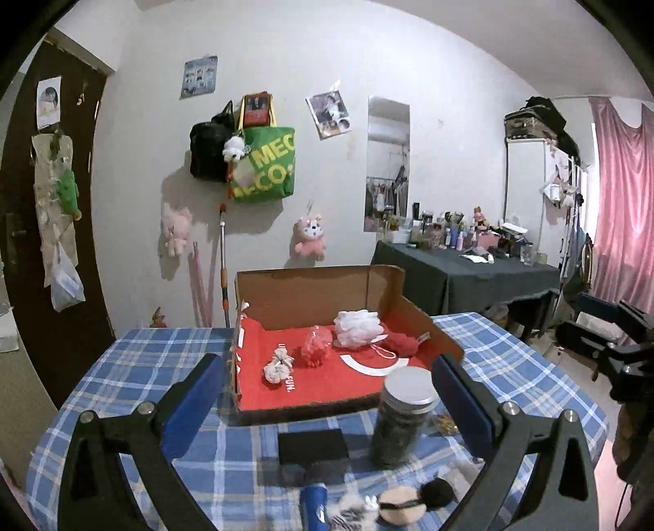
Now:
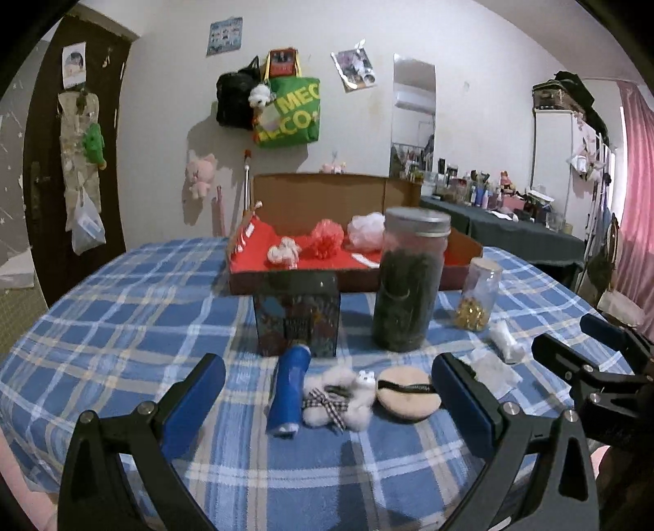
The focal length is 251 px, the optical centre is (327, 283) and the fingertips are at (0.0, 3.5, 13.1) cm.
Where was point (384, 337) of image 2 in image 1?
[379, 459]
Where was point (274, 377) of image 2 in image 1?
[301, 506]
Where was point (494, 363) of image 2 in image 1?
[466, 466]
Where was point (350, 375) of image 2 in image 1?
[358, 501]
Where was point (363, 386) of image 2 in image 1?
[369, 510]
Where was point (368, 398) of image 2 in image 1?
[374, 517]
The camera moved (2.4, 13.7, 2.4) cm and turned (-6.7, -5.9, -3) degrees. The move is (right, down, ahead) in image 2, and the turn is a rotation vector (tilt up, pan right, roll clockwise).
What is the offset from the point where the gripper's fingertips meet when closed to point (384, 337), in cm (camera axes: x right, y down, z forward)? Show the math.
In image 1: (379, 459)
Lens distortion: too large to triangulate
Depth by eye: about 23.2 cm
Right of the camera: about 5.4 cm
Down from the camera: about 5.2 cm
From the fingertips = (right, down, depth) - fingertips = (5.4, 5.2, 23.2) - (0.0, 3.5, 13.1) = (5.4, 1.7, 10.1) cm
Between the fingers? no
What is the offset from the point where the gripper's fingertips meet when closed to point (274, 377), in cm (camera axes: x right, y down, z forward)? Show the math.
In image 1: (301, 506)
Lens distortion: too large to triangulate
Depth by eye: about 19.3 cm
Right of the camera: about -4.4 cm
Down from the camera: about 7.7 cm
From the fingertips = (right, down, depth) - fingertips = (-4.4, 7.7, 19.3) - (0.0, 3.5, 13.1) = (-4.4, 4.2, 6.2) cm
Between the fingers? no
